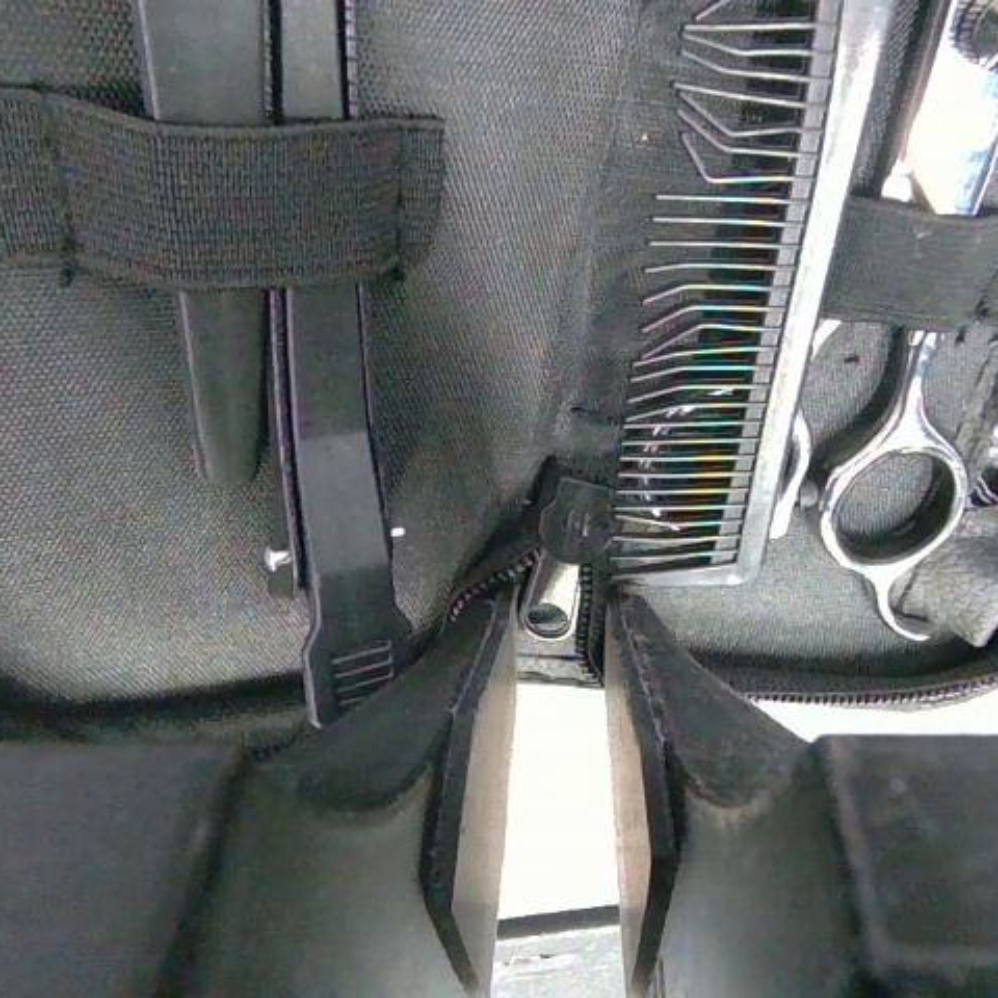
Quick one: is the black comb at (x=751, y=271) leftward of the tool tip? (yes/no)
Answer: no
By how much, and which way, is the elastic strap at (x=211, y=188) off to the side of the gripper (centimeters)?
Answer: 2.9 centimeters to the left
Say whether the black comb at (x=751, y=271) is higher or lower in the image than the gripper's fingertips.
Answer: higher
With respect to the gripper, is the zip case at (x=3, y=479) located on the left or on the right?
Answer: left
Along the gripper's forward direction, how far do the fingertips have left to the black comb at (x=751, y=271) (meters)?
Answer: 0.013 meters
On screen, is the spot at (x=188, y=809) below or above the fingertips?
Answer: below
